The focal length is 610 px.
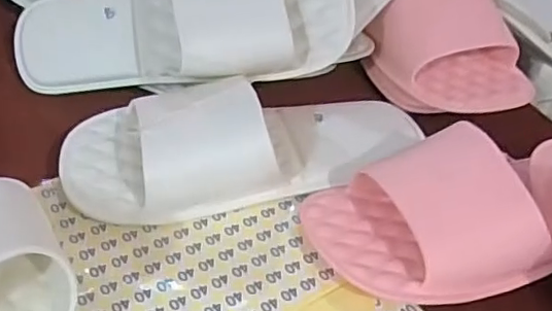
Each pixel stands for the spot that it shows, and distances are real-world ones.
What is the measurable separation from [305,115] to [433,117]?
9.4 cm

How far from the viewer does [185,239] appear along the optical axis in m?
0.364

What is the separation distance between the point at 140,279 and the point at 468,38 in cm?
33.0

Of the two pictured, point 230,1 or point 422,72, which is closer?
point 230,1

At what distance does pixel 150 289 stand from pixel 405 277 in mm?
142

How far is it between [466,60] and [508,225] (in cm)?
19.5

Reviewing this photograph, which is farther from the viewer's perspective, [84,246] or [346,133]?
[346,133]

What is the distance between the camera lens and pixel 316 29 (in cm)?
43.2

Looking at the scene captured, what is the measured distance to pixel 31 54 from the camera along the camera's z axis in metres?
0.451

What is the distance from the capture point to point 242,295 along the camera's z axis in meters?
0.339

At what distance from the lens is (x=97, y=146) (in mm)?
393

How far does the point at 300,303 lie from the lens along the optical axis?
1.116 feet

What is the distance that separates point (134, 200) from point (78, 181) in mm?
36

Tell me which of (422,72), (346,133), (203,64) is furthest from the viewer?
(422,72)

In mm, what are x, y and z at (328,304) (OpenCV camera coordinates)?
(28, 82, 341)

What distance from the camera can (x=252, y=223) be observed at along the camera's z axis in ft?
1.244

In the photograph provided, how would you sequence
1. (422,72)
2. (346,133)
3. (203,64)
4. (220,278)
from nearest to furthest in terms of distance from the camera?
(220,278) → (203,64) → (346,133) → (422,72)

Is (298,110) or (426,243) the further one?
(298,110)

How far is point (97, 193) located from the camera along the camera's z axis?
36.2cm

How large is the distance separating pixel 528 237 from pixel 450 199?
0.046m

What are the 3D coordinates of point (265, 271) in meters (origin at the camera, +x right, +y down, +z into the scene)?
(-0.007, 0.067, 0.353)

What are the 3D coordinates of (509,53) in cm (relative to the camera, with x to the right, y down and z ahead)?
(18.2, -8.0, 50.7)

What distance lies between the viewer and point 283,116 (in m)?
0.447
